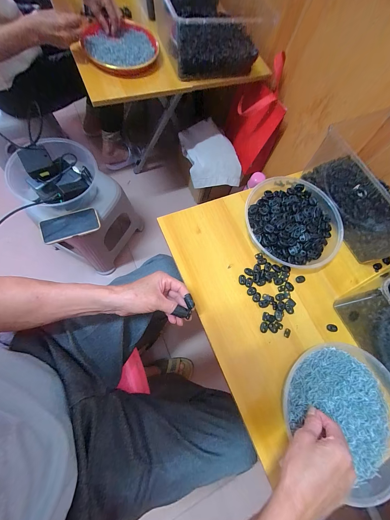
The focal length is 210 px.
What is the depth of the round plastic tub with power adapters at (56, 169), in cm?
64.9
